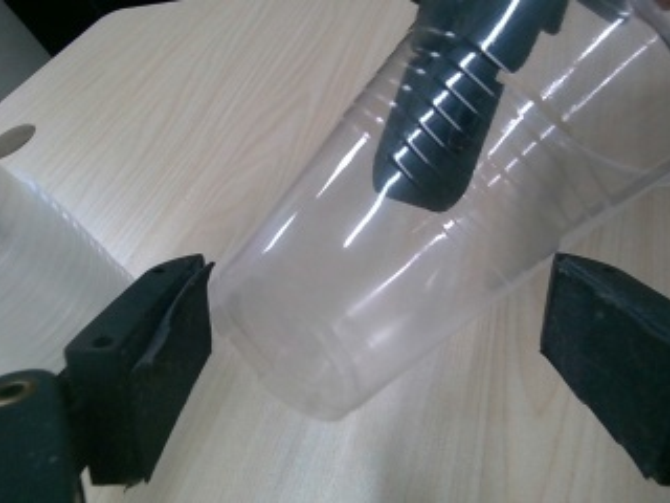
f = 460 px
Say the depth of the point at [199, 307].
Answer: It's roughly 9.4 cm from the lens.
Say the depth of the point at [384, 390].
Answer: It's roughly 17.7 cm from the lens.
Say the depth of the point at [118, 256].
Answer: It's roughly 26.6 cm from the lens.
